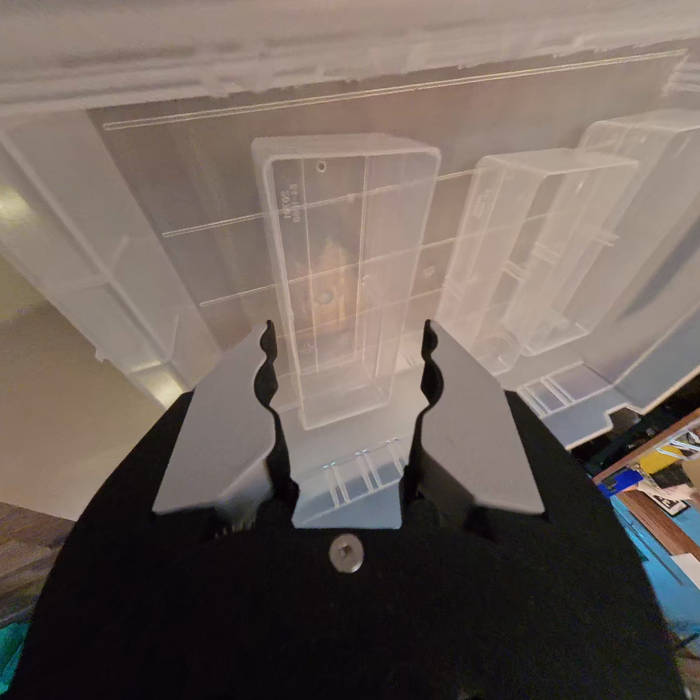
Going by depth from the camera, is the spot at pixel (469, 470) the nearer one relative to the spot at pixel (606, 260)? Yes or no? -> yes
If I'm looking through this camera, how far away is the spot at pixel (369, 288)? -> 16.9cm
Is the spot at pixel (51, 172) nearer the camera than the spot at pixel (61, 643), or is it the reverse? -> the spot at pixel (61, 643)
